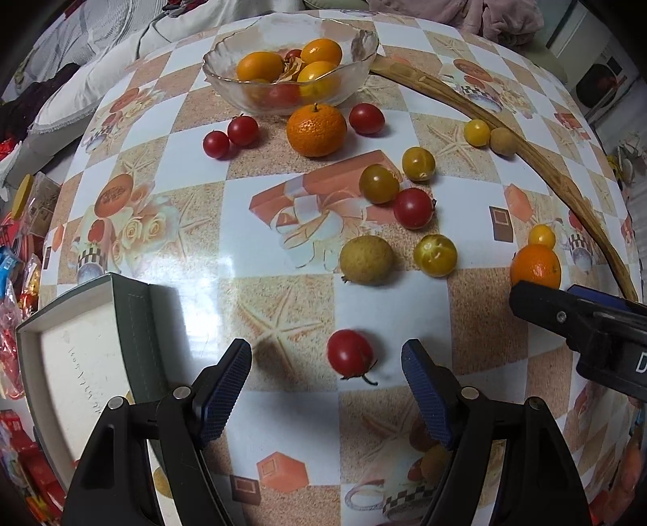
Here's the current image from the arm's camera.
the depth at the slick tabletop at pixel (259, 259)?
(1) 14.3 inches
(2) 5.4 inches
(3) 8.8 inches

(2) 5.4 inches

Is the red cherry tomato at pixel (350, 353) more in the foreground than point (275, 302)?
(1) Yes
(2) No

(1) Yes

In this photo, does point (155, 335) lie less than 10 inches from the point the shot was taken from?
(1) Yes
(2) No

(1) Yes

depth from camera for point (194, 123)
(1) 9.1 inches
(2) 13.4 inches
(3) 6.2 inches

(3) 6.2 inches

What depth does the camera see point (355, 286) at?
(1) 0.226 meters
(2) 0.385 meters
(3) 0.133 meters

(3) 0.133 meters

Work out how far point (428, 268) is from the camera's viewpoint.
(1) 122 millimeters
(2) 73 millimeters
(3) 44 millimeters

(1) 122 millimeters

